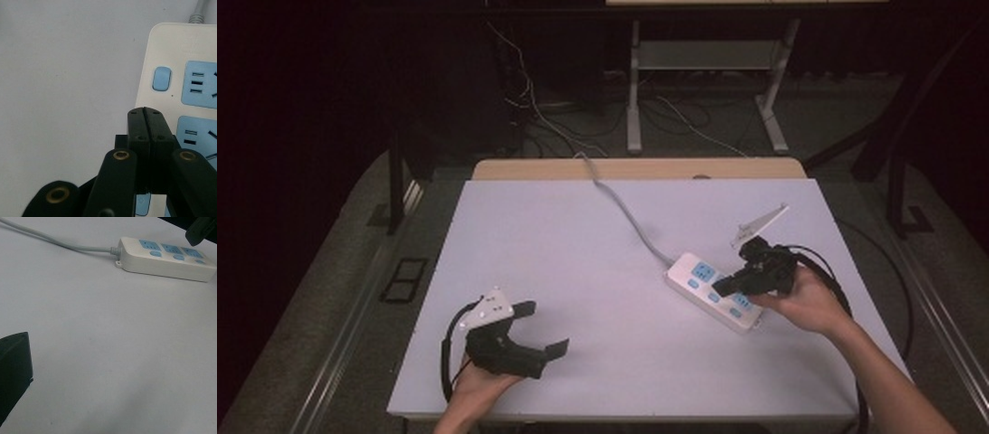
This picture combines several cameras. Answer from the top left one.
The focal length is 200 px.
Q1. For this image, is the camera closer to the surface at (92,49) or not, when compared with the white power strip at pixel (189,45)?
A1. No.

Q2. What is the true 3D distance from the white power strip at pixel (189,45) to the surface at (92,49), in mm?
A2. The white power strip at pixel (189,45) and the surface at (92,49) sit about 96 millimetres from each other.

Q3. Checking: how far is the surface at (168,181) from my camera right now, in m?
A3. The camera is separated from the surface at (168,181) by 0.068 metres.

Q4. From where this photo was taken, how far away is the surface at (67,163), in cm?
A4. The estimated depth of the surface at (67,163) from the camera is 17.4 centimetres.

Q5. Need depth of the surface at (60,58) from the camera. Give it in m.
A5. The distance from the camera to the surface at (60,58) is 0.207 metres.

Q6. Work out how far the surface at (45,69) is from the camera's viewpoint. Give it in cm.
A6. In this image, the depth of the surface at (45,69) is roughly 20.9 centimetres.

